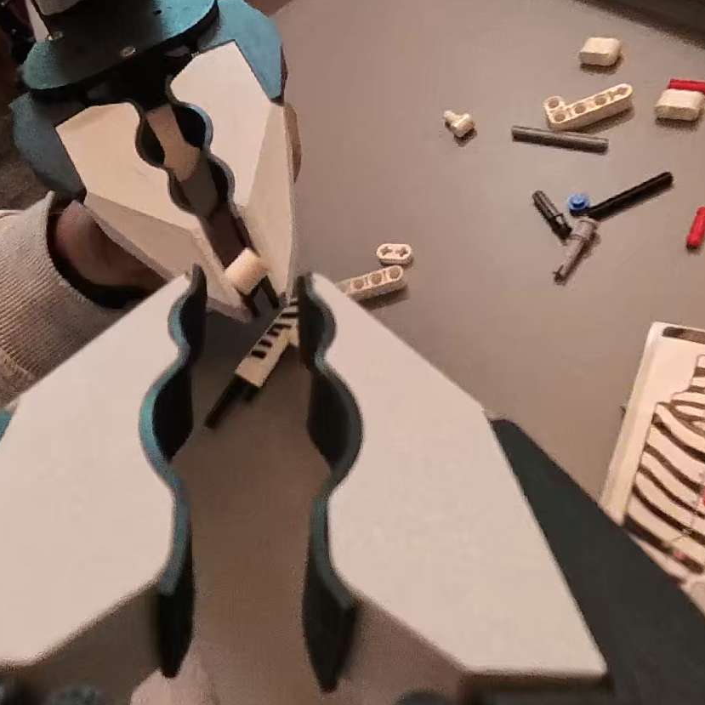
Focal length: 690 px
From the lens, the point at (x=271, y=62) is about 20.4 centimeters away.
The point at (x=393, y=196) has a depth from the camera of 32.2 centimeters.
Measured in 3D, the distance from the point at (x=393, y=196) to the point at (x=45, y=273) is 16.1 centimeters.
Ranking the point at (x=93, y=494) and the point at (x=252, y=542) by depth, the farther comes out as the point at (x=252, y=542).
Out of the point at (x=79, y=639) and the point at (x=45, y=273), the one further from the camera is the point at (x=45, y=273).
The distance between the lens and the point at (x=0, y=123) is 181.2 centimeters.
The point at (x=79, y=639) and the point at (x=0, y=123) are 211.8 centimeters apart.
